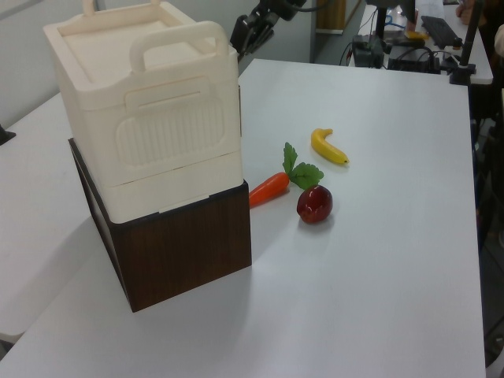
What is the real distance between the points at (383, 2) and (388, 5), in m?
0.01
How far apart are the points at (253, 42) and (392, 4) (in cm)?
23.3
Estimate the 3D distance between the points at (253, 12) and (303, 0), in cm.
8.3
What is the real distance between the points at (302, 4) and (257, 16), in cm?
7.6
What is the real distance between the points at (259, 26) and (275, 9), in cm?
3.8
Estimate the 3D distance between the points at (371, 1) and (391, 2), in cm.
2.8
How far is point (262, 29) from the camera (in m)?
0.79
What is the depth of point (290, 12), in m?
0.77
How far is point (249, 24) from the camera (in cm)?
75.7
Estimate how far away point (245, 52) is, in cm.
83.5
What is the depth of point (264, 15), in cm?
76.9
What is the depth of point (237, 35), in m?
0.78
